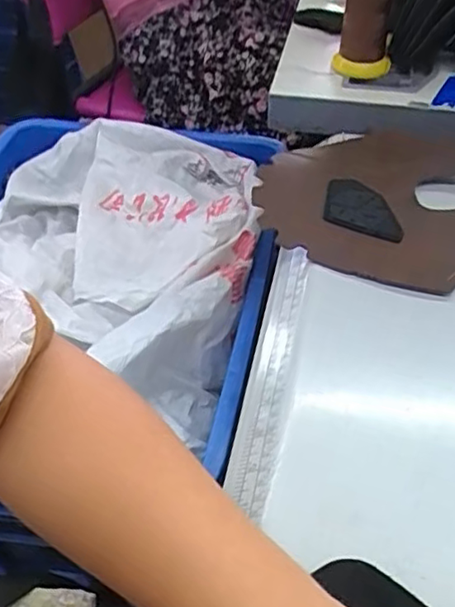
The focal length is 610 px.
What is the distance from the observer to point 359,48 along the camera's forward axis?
634 millimetres

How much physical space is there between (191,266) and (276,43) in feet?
1.62

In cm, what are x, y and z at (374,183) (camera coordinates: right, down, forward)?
(12.4, -10.0, 51.7)

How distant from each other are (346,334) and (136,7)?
25.57 inches

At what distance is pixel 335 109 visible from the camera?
1.980 ft

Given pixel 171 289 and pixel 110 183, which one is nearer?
pixel 171 289

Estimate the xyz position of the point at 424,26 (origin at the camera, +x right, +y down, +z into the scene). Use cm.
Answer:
(22.0, -30.4, 69.5)

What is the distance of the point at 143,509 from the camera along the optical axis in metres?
0.25

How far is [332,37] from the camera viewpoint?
69.4 centimetres

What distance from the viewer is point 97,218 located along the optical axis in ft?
2.60

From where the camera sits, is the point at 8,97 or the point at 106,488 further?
the point at 8,97

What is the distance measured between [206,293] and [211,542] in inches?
14.95

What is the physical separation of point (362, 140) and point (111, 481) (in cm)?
42.5

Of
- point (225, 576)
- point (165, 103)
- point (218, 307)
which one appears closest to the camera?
point (225, 576)

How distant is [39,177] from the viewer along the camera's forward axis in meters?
0.85

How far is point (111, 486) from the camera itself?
0.26 meters

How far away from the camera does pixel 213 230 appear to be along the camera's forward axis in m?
0.67

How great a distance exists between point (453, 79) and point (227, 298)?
0.32 m

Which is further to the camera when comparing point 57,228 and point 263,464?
point 57,228

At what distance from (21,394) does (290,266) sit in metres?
0.25

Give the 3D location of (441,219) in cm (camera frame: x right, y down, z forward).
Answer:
(17.7, -6.9, 50.0)

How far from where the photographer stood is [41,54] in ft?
3.73

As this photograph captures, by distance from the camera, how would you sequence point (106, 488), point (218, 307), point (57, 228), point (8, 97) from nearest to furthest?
point (106, 488) < point (218, 307) < point (57, 228) < point (8, 97)
